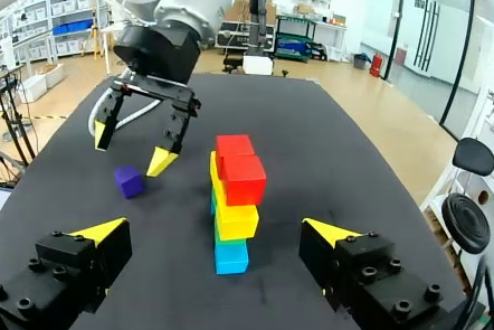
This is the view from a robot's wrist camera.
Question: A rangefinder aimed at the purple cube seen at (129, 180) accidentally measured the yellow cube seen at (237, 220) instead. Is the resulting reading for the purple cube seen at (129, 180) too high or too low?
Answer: too low

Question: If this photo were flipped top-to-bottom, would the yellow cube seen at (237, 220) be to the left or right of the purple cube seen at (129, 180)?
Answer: right

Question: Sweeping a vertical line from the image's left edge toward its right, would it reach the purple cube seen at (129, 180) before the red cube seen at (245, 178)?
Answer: yes

